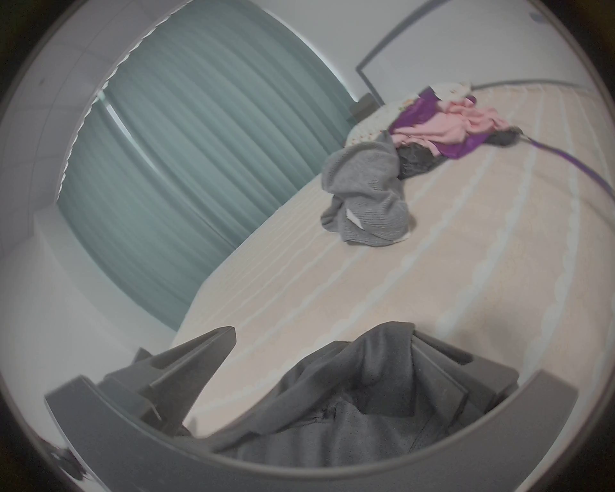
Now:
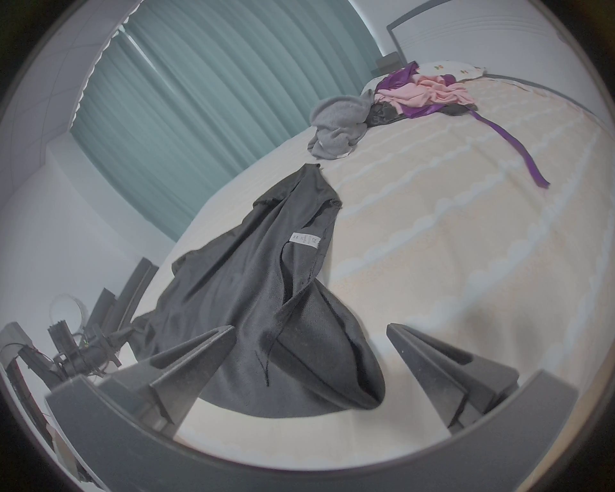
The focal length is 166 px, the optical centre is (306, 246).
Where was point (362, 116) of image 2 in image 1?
[396, 168]
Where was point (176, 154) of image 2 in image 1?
[164, 235]
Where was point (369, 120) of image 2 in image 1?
[401, 171]
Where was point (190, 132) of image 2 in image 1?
[176, 211]
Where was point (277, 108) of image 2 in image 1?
[263, 176]
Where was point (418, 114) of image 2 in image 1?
[462, 152]
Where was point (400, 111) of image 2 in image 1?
[436, 152]
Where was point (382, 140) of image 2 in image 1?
[452, 201]
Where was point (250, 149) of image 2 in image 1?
[242, 223]
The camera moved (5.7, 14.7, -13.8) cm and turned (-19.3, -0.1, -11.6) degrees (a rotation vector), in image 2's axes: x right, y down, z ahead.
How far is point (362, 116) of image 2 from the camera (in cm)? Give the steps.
In image 1: (396, 168)
Lens distortion: too large to triangulate
Depth: about 34.9 cm
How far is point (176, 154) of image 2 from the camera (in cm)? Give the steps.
In image 1: (164, 235)
Lens distortion: too large to triangulate
Depth: about 132.3 cm
